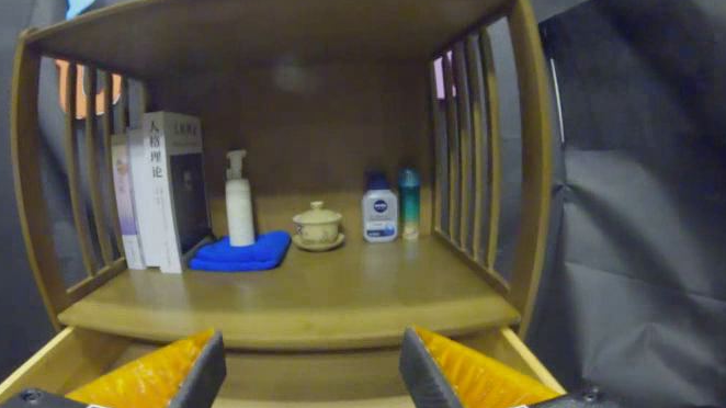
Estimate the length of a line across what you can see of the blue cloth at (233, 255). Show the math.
Real size ≈ 15.2 cm
Edge pixels: (191, 261), (287, 248)
Apparent size = √((287 - 191)² + (261 - 248)²) = 97 px
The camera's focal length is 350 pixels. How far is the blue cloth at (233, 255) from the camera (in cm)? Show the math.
Depth = focal length · real size / apparent size = 350 · 15.2 / 97 = 54.8 cm
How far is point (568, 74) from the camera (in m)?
0.724
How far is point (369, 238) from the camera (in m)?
0.596
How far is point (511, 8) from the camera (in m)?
0.276
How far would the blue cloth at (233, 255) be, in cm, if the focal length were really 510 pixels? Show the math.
Depth = focal length · real size / apparent size = 510 · 15.2 / 97 = 79.9 cm
